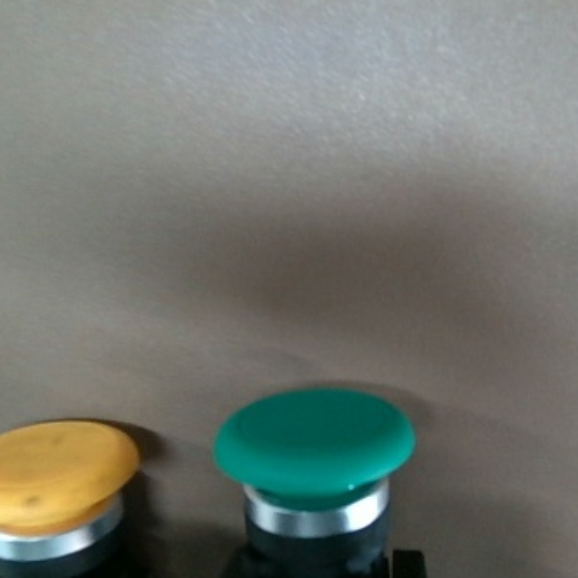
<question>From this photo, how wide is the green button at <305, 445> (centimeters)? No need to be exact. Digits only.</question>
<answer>4</answer>
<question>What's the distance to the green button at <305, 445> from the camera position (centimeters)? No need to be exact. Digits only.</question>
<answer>13</answer>
